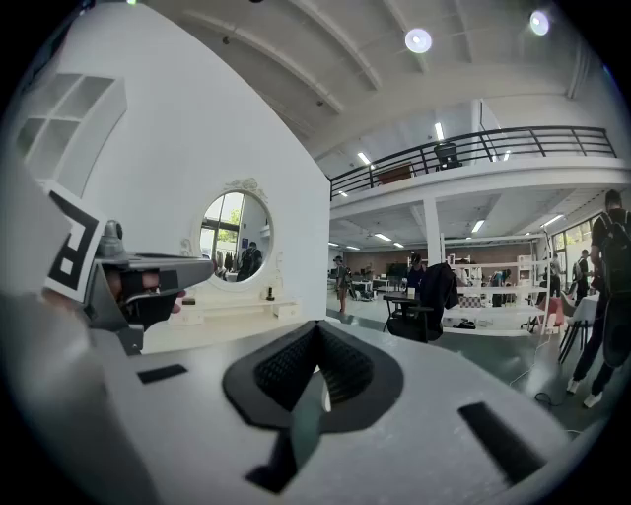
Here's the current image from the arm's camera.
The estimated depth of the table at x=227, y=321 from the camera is 2.2 feet.
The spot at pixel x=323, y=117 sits 13.2 feet from the camera.
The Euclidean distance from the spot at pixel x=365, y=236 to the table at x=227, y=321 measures 16.7 feet.
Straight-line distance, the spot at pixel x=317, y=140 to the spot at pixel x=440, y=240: 16.2 feet.
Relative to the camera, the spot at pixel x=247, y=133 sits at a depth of 2.8 feet.
